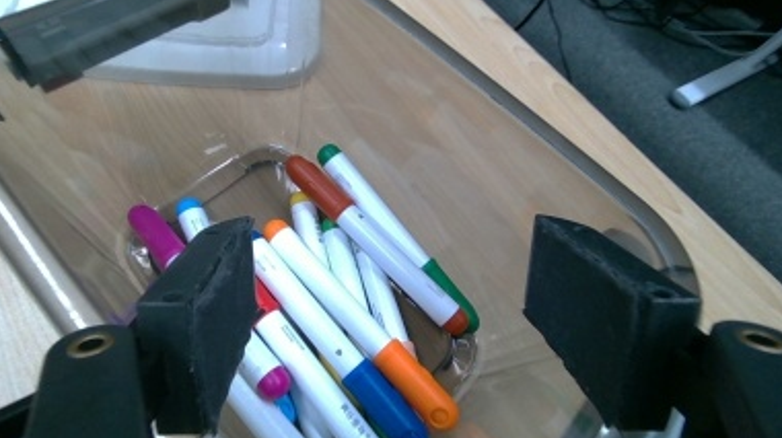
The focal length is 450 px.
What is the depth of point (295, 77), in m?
0.27
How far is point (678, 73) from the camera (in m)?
1.48
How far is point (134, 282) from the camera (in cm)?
24.0
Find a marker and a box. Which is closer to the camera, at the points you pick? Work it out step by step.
Marker: at (334, 202), depth ≈ 25.1 cm
Box: at (476, 138), depth ≈ 20.3 cm
Compare the depths: 20.3 < 25.1
Closer to the camera: box
